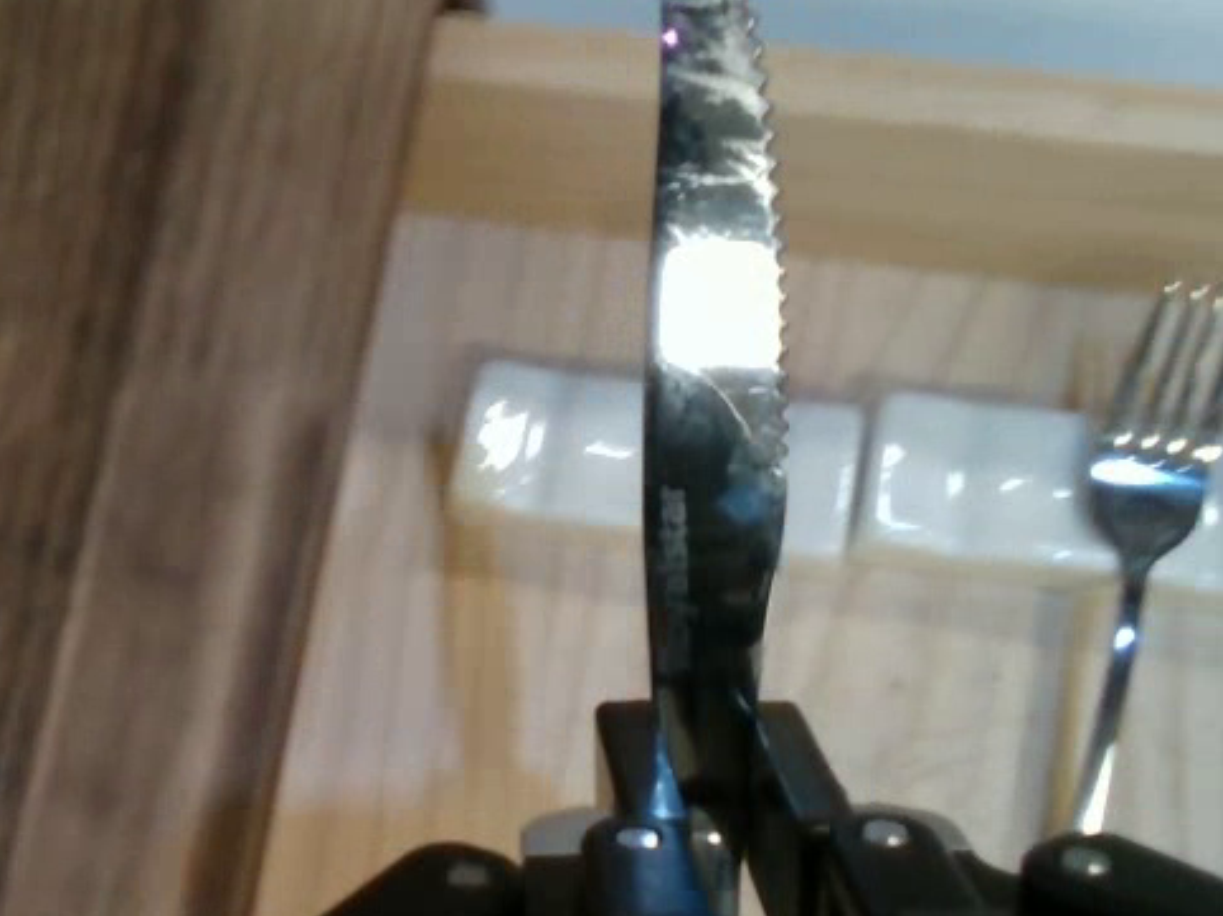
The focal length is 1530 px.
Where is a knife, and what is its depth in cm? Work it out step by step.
Pixel: (714, 384)
Edge pixels: (645, 385), (782, 387)
Apparent span = sqrt((782 - 645)^2 + (387 - 385)^2) = 137 px
Physical span ≈ 1.4 cm
Depth = focal length * physical span / apparent span = 1530 * 1.4 / 137 = 15.6 cm
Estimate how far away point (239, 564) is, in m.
0.33
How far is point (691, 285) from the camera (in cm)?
15.5
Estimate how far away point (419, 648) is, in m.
0.42
